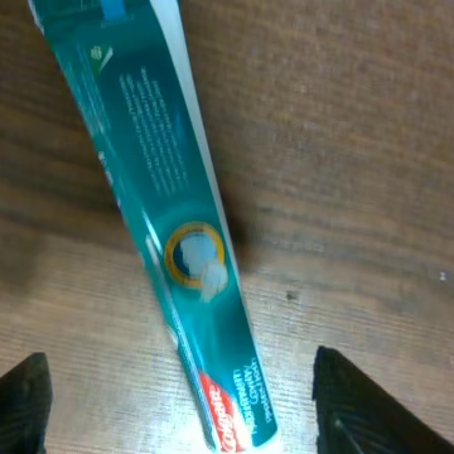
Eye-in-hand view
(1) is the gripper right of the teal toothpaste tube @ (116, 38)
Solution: Yes.
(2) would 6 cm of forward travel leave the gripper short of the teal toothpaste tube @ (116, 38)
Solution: No.
